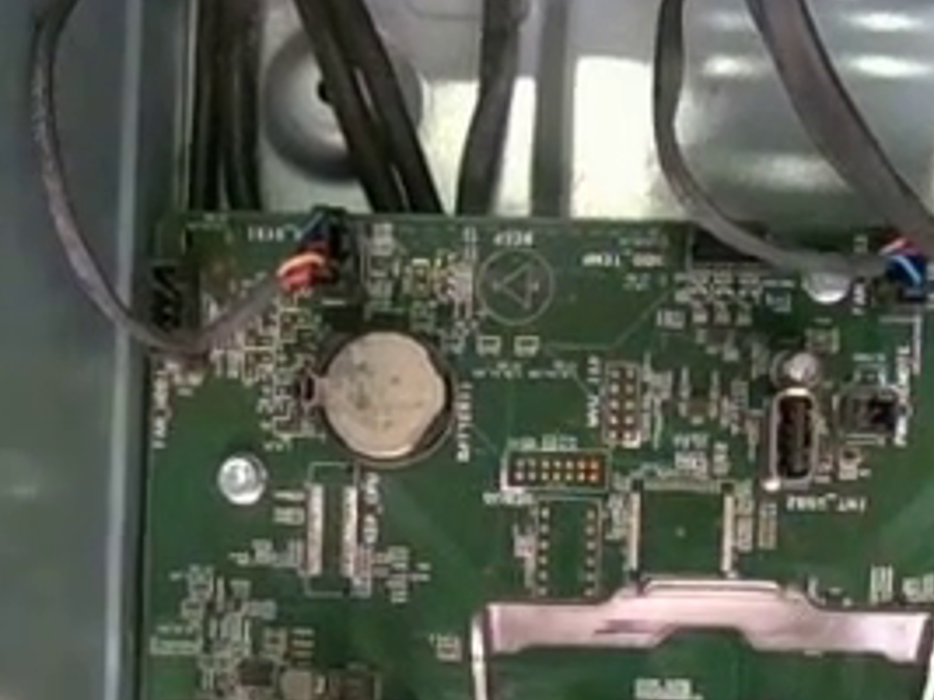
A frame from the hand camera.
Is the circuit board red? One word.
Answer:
No
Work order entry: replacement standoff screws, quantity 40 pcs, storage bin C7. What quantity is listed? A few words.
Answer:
40 pcs
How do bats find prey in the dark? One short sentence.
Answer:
Many bats use echolocation, listening for echoes of their calls.
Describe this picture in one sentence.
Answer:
A green circuit board with a round silver coin battery, connectors and dark cables sits inside a metal case.
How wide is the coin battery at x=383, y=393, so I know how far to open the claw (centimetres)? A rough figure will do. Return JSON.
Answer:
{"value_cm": 2}
